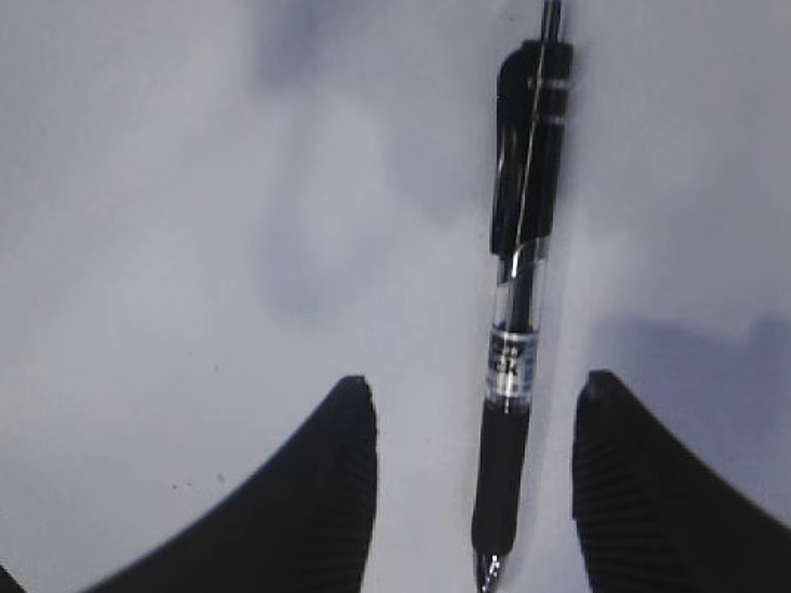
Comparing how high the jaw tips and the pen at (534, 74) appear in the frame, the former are lower.
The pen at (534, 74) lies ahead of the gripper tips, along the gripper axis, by 0.061 m.
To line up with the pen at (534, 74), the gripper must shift right.
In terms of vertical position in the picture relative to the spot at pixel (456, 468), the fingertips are further up.
